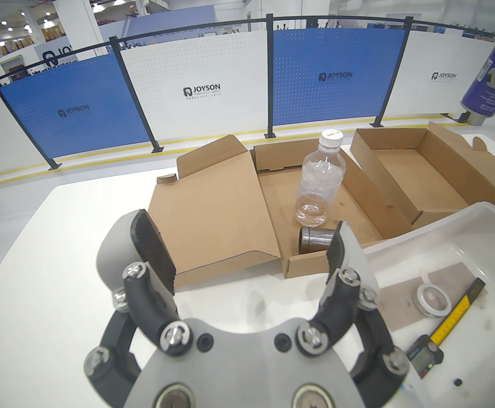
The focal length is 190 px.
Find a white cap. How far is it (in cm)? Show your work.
Location: (330, 138)
Endpoints: (320, 136), (342, 140)
Size in the image = √((342 − 320)² + (140 − 136)²) = 22 px
True size ≈ 2.9 cm
Distance = focal length × true size / size in the image = 190 × 2.9 / 22 = 25.0 cm
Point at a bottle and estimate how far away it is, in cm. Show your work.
Location: (323, 167)
Endpoints: (301, 172), (340, 183)
Size in the image = √((340 − 301)² + (183 − 172)²) = 41 px
True size ≈ 6.1 cm
Distance = focal length × true size / size in the image = 190 × 6.1 / 41 = 28.3 cm
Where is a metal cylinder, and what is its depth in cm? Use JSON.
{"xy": [313, 240], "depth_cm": 29.6}
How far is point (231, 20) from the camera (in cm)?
158.3
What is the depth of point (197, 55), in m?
1.709
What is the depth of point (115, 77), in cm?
175.0
